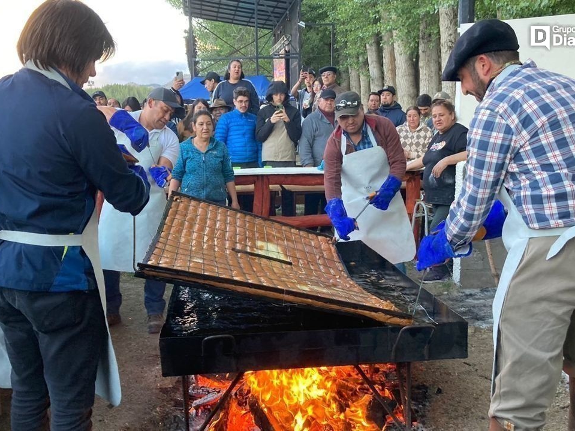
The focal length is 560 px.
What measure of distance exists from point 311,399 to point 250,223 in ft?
3.80

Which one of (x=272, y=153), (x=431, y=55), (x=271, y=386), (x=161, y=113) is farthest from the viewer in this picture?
(x=431, y=55)

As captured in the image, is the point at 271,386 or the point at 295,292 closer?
the point at 295,292

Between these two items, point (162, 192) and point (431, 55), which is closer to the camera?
point (162, 192)

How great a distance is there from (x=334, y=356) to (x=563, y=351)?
104cm

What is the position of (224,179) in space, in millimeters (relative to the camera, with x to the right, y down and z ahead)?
(-618, -353, 5517)

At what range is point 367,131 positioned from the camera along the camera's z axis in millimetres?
5041

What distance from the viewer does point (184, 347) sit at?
8.57 feet

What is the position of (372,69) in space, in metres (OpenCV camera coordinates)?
(2.85, -4.90, 18.84)

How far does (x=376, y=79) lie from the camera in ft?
61.8

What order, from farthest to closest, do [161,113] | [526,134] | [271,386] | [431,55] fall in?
1. [431,55]
2. [161,113]
3. [271,386]
4. [526,134]

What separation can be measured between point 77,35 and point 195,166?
3150mm

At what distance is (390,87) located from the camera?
9.40 m

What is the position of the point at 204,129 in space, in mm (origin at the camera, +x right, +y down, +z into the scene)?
(-788, -817, 5321)

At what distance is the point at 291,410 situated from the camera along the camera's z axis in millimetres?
3174

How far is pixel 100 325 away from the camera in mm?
2285

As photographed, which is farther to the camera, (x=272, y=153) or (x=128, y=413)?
(x=272, y=153)

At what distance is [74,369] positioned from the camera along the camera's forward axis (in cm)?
219

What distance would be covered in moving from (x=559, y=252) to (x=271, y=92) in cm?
636

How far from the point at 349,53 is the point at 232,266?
791 inches

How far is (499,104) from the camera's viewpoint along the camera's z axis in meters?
2.26

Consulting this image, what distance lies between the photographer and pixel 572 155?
217 cm

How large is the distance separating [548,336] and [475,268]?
13.1 feet
